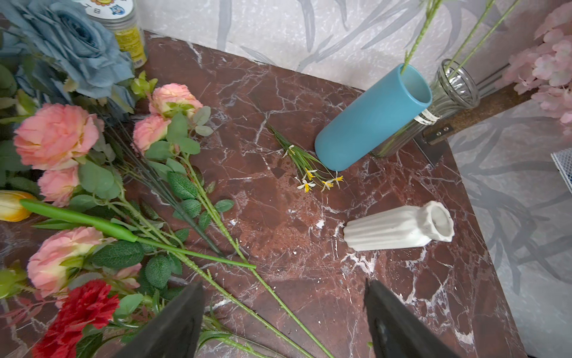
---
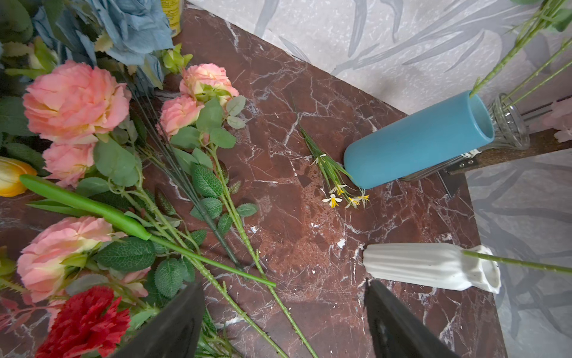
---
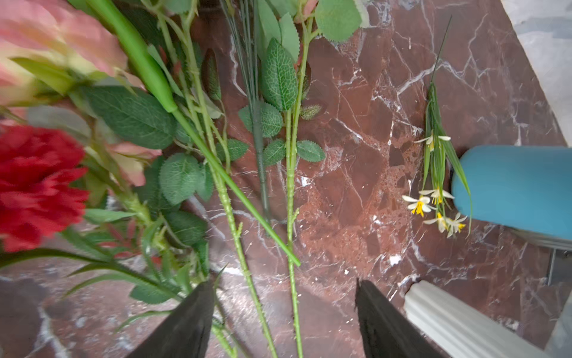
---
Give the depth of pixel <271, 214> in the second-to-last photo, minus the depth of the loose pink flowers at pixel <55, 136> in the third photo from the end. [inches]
5.2 inches
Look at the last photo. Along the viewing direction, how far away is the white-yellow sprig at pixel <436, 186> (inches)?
9.8 inches
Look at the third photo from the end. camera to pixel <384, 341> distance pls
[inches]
3.1 inches
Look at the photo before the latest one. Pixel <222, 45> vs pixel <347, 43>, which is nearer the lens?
pixel <222, 45>
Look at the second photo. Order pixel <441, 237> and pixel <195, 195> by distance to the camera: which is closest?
pixel <195, 195>
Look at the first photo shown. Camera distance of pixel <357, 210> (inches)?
17.9 inches
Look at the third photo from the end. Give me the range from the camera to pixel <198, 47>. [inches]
17.0 inches
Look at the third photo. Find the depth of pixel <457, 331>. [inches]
9.0 inches
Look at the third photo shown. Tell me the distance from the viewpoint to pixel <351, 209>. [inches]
9.5 inches
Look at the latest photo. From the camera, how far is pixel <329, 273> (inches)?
9.5 inches
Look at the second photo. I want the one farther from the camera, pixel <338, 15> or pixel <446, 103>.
pixel <338, 15>
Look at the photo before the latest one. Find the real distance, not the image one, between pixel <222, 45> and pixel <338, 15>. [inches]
9.2 inches
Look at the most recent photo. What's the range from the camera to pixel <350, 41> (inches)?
8.5 inches
